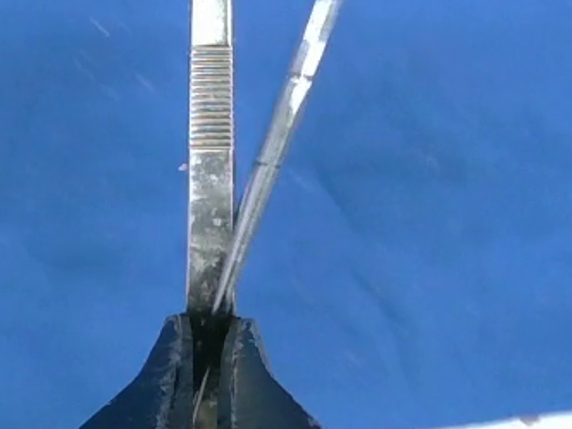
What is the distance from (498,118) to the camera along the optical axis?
257 millimetres

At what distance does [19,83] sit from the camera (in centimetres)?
21.9

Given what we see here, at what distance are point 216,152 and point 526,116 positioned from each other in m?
0.161

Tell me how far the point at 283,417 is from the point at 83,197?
165 millimetres

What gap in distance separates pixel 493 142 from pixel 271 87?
0.089 metres

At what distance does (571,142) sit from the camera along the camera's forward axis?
0.266m

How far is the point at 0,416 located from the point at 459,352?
0.619ft

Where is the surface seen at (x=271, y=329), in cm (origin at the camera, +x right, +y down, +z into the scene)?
(-0.6, 4.6, 26.6)

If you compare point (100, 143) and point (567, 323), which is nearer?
point (100, 143)

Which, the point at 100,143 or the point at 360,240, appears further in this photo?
the point at 360,240

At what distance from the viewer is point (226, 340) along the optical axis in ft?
0.417

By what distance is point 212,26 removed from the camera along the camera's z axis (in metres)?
0.138

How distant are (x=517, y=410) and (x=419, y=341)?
6.3 cm

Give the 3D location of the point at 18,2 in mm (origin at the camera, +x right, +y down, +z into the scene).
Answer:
(-86, -68, 211)

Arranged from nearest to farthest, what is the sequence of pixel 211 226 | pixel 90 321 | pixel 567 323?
1. pixel 211 226
2. pixel 90 321
3. pixel 567 323

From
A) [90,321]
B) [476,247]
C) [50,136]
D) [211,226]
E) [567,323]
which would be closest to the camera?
[211,226]

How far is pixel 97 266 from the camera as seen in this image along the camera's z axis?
0.244 metres

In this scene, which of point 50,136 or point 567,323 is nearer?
point 50,136

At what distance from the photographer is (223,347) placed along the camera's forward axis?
12.6cm

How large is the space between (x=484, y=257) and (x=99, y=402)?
6.50 inches

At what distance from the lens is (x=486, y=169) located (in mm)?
263

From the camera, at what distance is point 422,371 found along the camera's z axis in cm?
28.7

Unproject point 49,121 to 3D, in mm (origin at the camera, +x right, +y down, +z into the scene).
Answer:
(-80, -32, 224)
